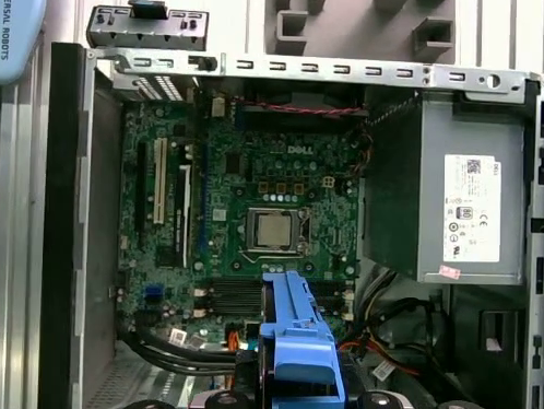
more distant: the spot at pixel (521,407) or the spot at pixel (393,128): the spot at pixel (393,128)
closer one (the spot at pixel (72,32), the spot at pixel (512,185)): the spot at pixel (512,185)
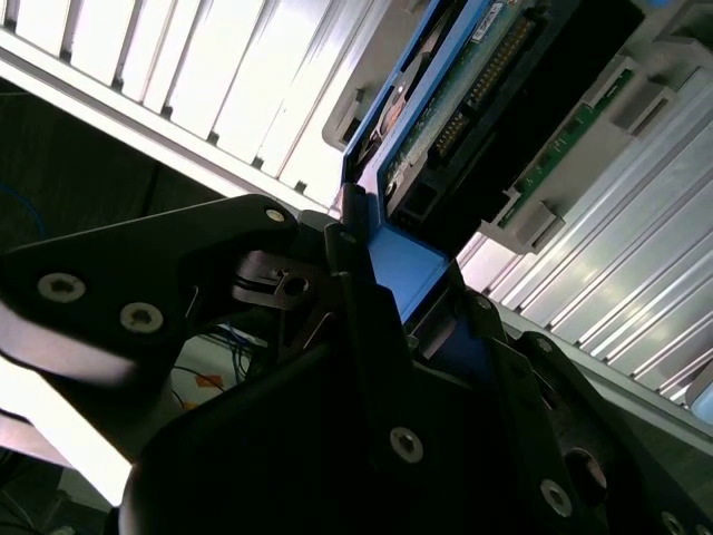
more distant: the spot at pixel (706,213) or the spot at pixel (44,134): the spot at pixel (44,134)
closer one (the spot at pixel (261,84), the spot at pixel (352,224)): the spot at pixel (352,224)
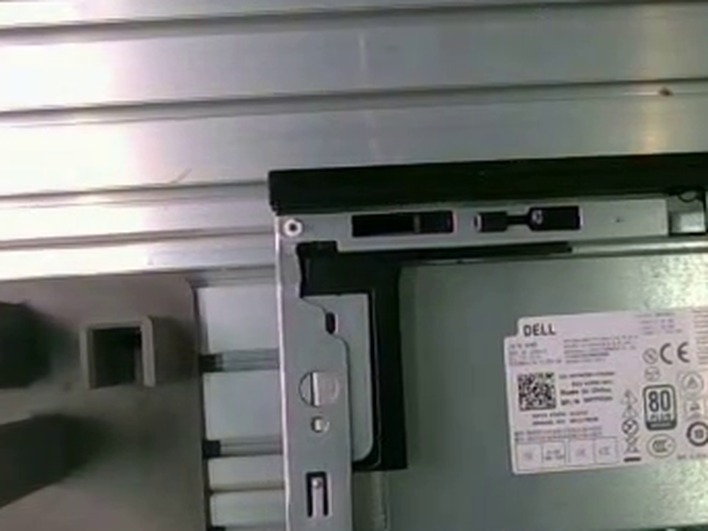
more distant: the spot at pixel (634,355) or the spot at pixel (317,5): the spot at pixel (317,5)
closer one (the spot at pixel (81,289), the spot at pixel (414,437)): the spot at pixel (414,437)
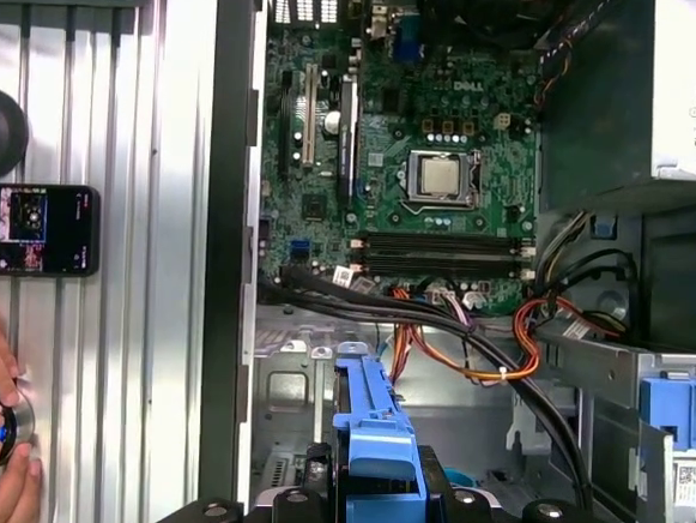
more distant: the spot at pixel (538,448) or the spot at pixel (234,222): the spot at pixel (538,448)
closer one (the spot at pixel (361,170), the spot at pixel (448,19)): the spot at pixel (448,19)
